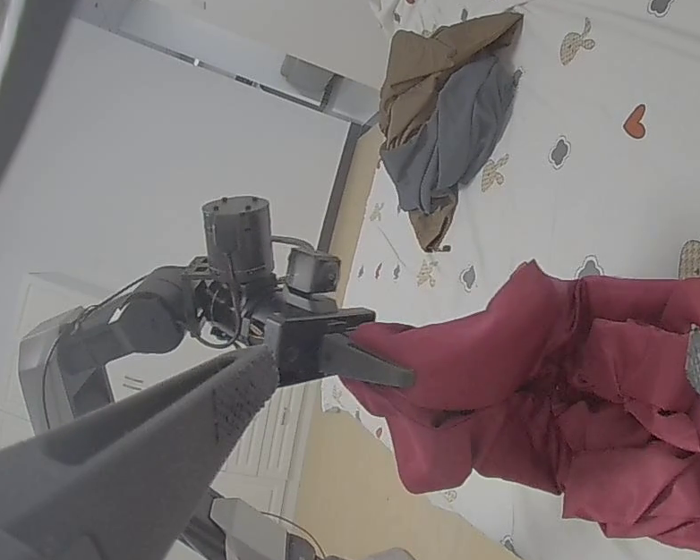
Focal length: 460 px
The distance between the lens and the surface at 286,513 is 116.4 inches.
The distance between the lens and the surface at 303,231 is 138.6 inches.
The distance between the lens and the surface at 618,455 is 13.8 inches.
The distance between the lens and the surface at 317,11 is 74.5 inches.
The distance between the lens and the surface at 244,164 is 135.9 inches.
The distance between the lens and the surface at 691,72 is 14.4 inches.
